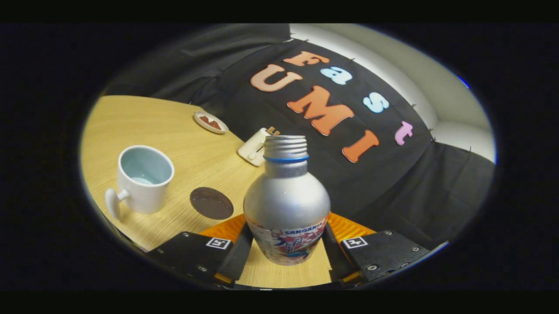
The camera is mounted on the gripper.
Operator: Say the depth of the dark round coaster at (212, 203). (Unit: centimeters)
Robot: Approx. 26.1 cm
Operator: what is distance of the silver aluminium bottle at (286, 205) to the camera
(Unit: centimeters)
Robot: Approx. 8.7 cm
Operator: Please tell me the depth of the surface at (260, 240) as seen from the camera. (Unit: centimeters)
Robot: Approx. 10.1 cm
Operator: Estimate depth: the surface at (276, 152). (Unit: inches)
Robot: Approx. 3.7 in
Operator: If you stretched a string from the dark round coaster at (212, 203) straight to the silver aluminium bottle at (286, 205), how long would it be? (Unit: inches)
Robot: Approx. 9.7 in
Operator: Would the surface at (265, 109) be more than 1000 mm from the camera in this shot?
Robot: No
